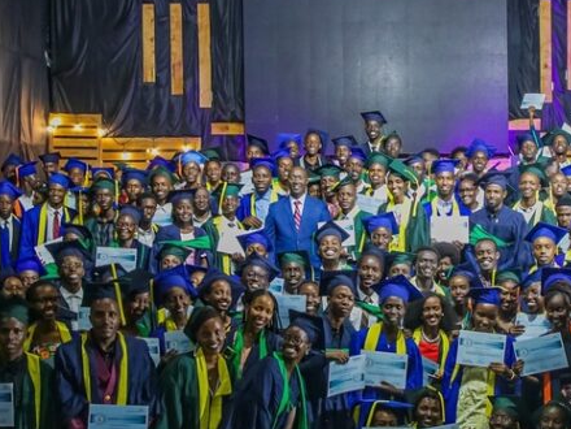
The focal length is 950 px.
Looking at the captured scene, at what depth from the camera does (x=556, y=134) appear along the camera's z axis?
10.7 meters

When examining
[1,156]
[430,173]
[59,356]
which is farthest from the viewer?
[1,156]

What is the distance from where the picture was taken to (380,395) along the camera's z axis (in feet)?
17.9

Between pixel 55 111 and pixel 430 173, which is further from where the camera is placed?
pixel 55 111

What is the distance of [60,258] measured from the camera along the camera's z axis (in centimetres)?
702

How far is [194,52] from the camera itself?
15.9 meters

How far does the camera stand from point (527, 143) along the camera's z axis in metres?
10.7

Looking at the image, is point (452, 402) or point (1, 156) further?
point (1, 156)

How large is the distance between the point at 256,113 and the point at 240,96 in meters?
1.04

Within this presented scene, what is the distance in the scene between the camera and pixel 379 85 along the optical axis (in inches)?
575

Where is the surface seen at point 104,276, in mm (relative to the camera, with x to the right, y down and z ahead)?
(-1371, 473, 7509)

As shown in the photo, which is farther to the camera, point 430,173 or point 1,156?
point 1,156

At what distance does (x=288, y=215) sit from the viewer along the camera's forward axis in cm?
908

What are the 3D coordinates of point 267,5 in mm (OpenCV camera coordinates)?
(-254, -3204, 14823)

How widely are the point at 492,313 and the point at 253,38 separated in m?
10.00

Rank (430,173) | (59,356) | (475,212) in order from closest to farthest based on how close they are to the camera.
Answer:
(59,356) < (475,212) < (430,173)

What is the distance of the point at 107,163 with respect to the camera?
16004 mm

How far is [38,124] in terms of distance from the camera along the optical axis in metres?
15.6

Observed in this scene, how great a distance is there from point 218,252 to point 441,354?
3.11 metres

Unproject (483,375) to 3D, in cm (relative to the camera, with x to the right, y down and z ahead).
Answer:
(116, 94, 552)

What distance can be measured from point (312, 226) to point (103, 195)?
75.4 inches

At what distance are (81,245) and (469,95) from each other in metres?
7.97

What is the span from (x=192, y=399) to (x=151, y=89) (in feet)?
36.5
